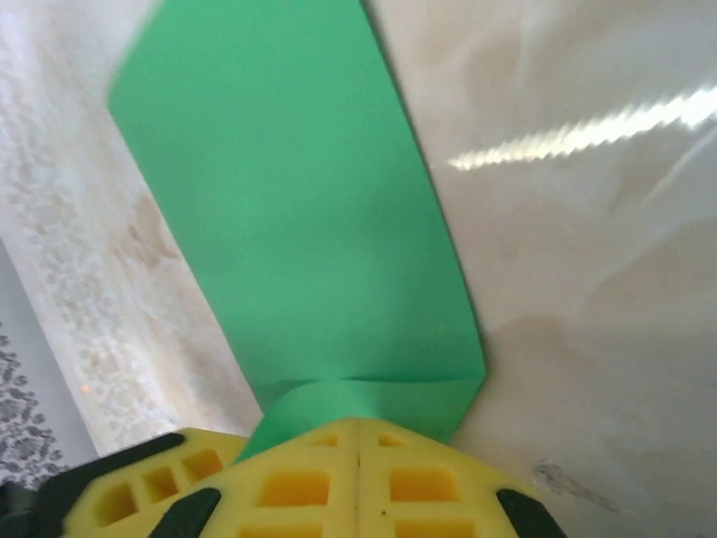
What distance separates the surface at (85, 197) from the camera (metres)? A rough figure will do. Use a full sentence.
Seen from the camera, the surface at (85, 197) lies at a depth of 0.22 metres.
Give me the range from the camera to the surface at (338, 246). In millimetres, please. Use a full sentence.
Measured from the camera, the surface at (338, 246) is 93 millimetres away.
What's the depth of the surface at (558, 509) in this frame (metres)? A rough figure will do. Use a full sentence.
Seen from the camera, the surface at (558, 509) lies at a depth of 0.08 metres.
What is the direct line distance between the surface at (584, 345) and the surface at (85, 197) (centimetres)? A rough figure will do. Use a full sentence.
The actual distance between the surface at (584, 345) and the surface at (85, 197) is close to 23 centimetres.
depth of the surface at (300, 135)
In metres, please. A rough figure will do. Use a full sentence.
From where the picture was taken, the surface at (300, 135) is about 0.09 metres away.
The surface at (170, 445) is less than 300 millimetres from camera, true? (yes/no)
yes
